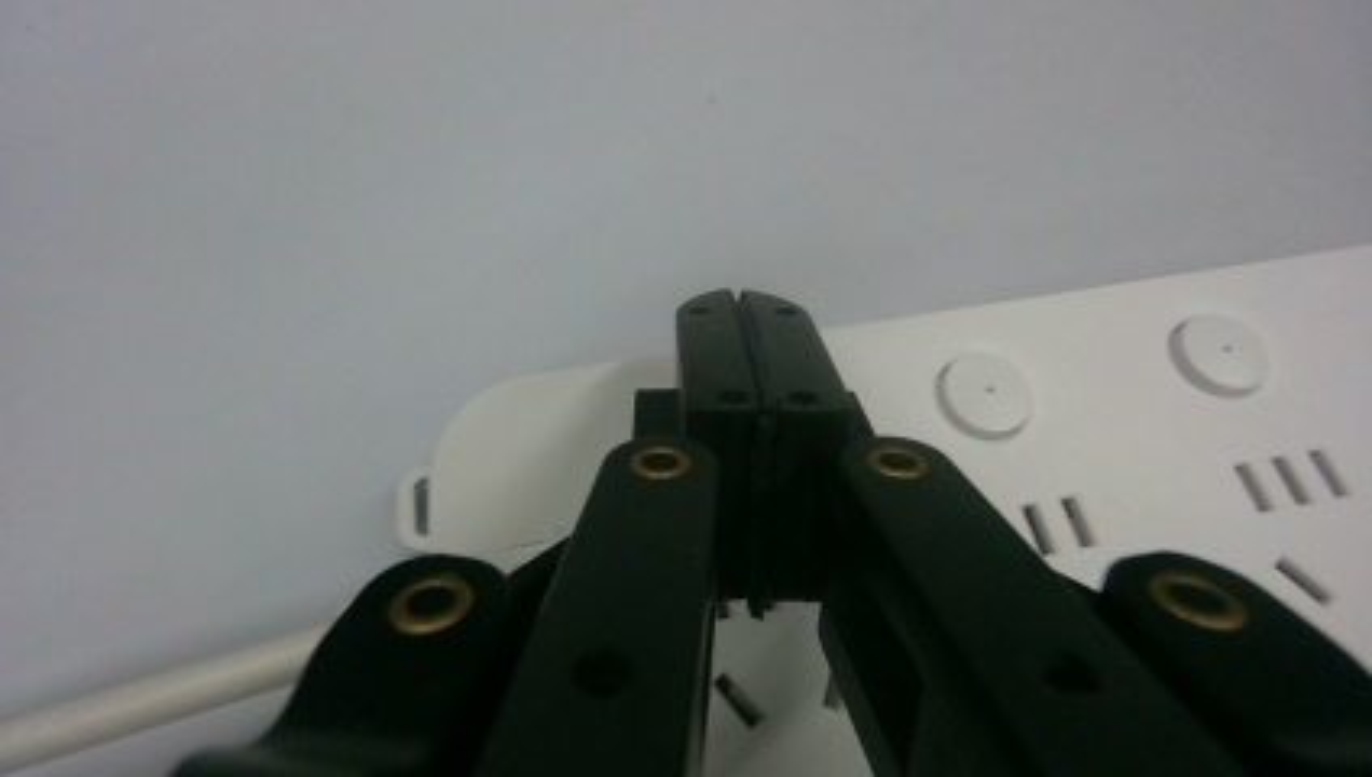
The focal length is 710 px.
Is it left or right that the round white button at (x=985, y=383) needs to move in order to be horizontally centred in the image?
left
Hey, the place where the round white button at (x=985, y=383) is: how would the power strip at (x=1147, y=412) have to move to get there, in the camera's left/right, up/down and forward/back? A rough figure will do.
left by 1 in, up by 0 in, forward by 0 in
Is the round white button less than 0.2 in in width? Yes or no?
no
